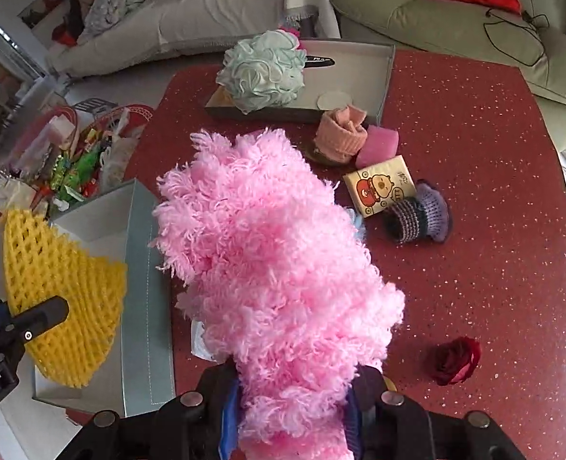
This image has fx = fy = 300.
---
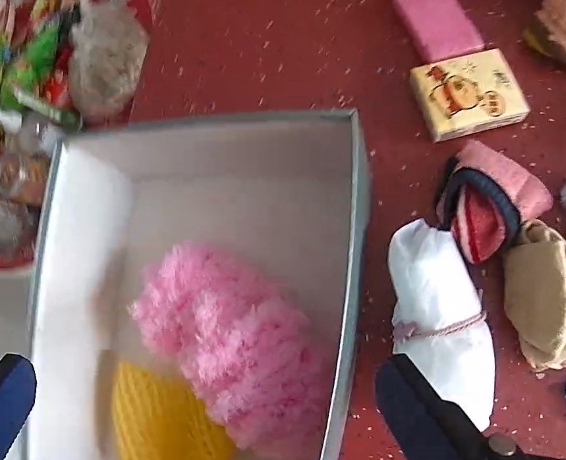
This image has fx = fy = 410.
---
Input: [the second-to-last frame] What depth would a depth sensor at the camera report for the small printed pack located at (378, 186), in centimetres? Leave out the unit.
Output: 32.7
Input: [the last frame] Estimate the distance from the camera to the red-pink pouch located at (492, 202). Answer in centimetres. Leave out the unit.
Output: 21.3
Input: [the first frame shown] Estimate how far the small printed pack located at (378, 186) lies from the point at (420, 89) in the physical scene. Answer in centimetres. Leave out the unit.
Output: 24.1
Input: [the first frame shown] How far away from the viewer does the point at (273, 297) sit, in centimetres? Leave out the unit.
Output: 8.7
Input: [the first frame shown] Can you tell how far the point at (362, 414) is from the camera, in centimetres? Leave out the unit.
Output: 6.8
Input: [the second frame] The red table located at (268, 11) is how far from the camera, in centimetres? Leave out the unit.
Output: 31.6
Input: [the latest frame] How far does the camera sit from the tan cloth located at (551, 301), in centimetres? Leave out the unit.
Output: 18.3
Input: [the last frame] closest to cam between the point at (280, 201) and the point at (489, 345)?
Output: point at (489, 345)
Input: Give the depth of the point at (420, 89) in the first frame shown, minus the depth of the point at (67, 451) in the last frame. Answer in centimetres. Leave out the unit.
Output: 16.7
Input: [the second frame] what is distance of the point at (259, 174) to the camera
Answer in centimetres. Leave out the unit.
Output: 28.6
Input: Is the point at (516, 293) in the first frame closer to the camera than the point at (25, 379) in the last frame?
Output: No
